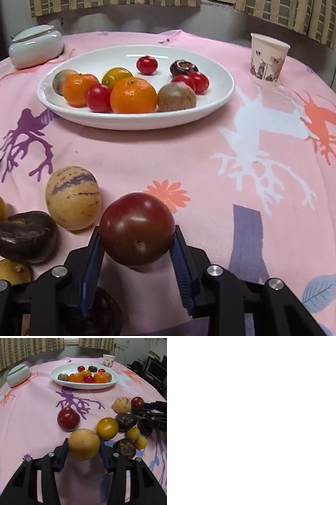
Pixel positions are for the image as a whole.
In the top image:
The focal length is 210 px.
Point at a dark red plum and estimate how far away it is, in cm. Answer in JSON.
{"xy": [138, 229], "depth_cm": 9.7}
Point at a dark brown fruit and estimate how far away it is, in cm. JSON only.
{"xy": [93, 324], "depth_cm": 8.3}
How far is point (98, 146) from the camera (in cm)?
19.1
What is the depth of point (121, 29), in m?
0.873
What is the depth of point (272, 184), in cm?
15.3
